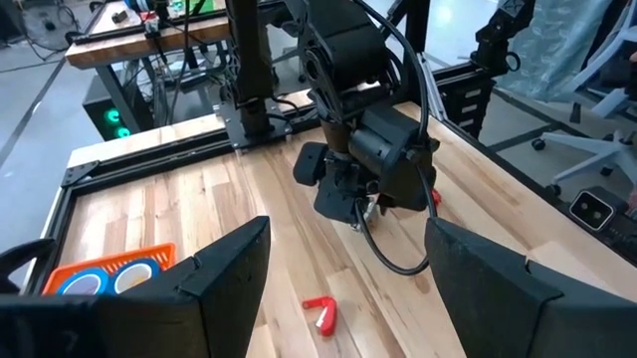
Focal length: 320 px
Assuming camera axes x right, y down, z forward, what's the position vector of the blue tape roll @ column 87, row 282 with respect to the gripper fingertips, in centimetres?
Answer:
[-30.0, 10.7, 28.6]
